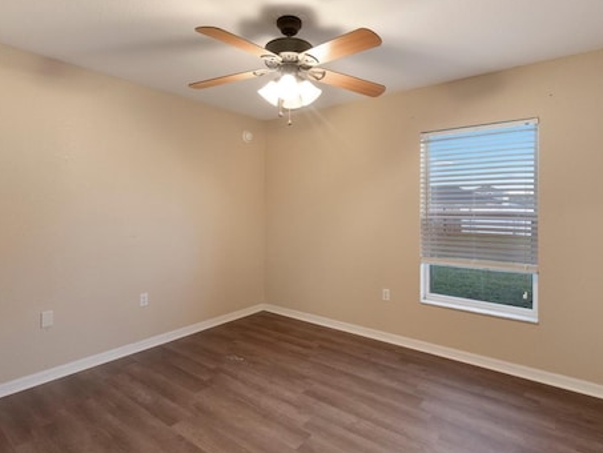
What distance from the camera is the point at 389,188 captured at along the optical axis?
11.4 ft

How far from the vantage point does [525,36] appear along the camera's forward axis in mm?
2162

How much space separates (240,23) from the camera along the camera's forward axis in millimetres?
2144

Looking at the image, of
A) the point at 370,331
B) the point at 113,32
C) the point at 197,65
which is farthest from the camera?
the point at 370,331

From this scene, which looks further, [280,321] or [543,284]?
[280,321]

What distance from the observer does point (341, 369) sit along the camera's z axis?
294 centimetres

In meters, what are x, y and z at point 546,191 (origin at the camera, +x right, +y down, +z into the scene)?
(1.95, -0.28, 2.57)

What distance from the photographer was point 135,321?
3.41 meters

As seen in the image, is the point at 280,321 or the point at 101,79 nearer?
the point at 101,79

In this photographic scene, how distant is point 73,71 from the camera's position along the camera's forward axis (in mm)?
2907

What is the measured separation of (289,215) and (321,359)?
1.85 metres

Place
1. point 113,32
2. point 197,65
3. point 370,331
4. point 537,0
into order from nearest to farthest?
point 537,0 < point 113,32 < point 197,65 < point 370,331

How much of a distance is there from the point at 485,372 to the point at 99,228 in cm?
356

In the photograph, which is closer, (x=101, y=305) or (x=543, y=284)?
(x=543, y=284)

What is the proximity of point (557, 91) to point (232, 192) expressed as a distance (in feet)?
11.1

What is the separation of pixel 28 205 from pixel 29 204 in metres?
0.01

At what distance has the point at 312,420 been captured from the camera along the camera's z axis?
7.44 feet

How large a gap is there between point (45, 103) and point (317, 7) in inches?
90.6

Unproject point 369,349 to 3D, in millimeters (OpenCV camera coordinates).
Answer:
(675, 1193, 3342)

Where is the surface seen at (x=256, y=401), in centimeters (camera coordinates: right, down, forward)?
(-31, 124, 251)

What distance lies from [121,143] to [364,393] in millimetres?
3013

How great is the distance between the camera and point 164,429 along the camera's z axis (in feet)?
7.31

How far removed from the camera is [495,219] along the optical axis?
285 centimetres
